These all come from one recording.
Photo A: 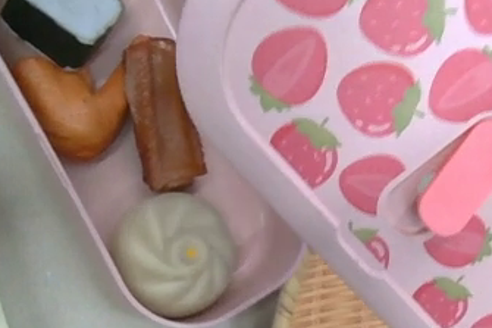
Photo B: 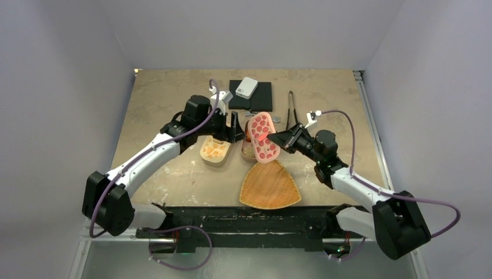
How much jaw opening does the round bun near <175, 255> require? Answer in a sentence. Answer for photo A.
The physical width of the round bun near <175, 255> comes out to 5.4 centimetres.
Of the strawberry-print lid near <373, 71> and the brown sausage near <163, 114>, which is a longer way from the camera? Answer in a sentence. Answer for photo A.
Of the pair the strawberry-print lid near <373, 71> and the brown sausage near <163, 114>, the one farther out is the brown sausage.
